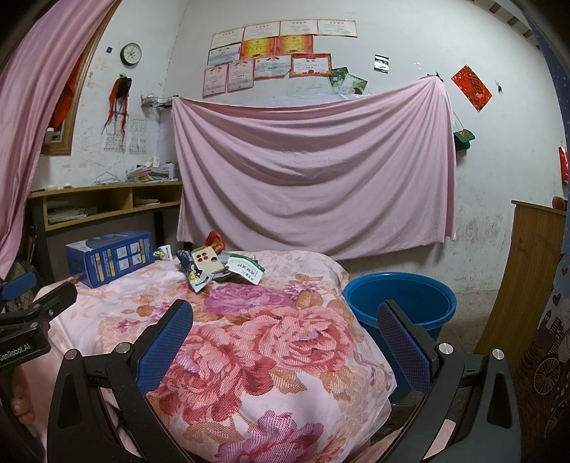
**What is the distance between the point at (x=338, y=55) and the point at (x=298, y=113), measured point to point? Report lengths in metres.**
Roughly 0.568 metres.

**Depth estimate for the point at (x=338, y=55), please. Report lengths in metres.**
1.051 metres, roughly.

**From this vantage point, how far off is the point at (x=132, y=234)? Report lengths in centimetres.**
Maybe 41.4 centimetres.

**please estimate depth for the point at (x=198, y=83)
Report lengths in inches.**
49.8 inches, roughly.

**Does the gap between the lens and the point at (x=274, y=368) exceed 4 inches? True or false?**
true

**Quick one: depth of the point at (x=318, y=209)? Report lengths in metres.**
That's 1.250 metres.

